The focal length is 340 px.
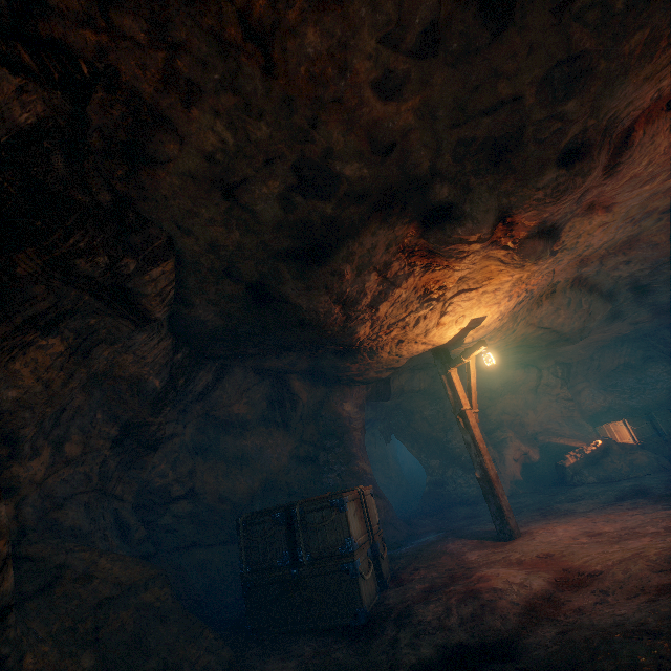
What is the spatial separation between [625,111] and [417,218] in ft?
8.33

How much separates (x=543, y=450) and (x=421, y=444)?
5550mm

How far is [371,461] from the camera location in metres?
21.3

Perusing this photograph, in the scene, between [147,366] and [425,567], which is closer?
[147,366]

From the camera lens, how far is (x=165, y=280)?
177 inches

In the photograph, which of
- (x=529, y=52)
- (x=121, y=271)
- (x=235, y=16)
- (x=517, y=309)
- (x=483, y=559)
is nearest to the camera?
(x=235, y=16)

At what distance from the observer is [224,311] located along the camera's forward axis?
6121 millimetres

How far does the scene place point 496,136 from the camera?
3889 mm

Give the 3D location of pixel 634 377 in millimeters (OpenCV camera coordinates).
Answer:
(14359, 2037, 16094)

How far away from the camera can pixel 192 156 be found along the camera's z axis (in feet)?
11.3

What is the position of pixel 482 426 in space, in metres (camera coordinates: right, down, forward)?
(6.88, 4.24, 15.67)

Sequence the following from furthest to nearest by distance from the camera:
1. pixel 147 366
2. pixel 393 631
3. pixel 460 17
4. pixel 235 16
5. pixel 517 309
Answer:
pixel 517 309 > pixel 147 366 > pixel 393 631 > pixel 460 17 > pixel 235 16

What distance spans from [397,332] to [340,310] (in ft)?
5.64

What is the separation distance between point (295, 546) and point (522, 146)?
684 cm

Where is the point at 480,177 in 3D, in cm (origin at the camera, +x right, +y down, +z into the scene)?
(190, -206, 439)

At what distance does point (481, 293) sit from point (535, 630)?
5.54 meters

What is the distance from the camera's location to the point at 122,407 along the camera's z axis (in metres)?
6.11

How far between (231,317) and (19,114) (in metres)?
4.00

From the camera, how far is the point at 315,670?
3883mm

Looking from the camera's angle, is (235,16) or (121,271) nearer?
(235,16)

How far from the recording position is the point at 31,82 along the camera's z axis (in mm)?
2473

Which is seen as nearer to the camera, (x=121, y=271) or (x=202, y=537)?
(x=121, y=271)

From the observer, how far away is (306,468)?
10977 mm
